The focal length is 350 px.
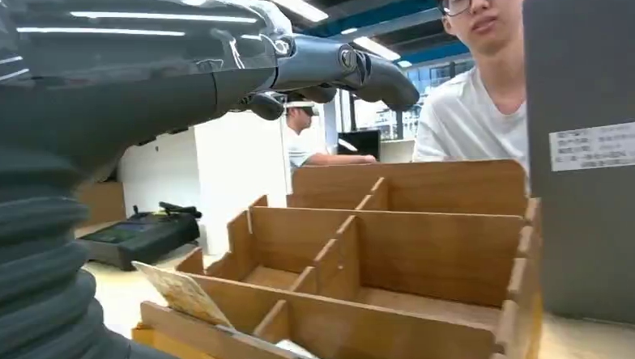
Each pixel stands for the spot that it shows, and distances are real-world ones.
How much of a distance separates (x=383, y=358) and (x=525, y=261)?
0.233 feet

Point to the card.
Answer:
(183, 293)

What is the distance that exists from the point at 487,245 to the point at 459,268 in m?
0.021

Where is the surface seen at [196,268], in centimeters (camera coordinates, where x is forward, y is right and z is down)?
(24.4, -8.4, 6.2)

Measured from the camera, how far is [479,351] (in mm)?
123

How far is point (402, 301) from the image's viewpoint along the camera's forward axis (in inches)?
8.38

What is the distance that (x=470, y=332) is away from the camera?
12.4 centimetres

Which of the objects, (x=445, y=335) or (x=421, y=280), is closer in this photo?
(x=445, y=335)

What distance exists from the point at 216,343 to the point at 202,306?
19mm

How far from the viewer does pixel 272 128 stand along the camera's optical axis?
0.718 meters

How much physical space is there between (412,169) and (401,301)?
0.093 m

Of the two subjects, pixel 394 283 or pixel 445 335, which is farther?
pixel 394 283

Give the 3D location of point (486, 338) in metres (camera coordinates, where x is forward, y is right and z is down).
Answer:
(0.121, 0.059, 0.056)

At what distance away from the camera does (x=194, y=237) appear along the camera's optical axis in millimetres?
605

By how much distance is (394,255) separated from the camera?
0.220 metres

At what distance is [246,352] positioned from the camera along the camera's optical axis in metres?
0.149

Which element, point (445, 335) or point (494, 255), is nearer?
point (445, 335)

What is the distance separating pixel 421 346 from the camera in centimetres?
13.4
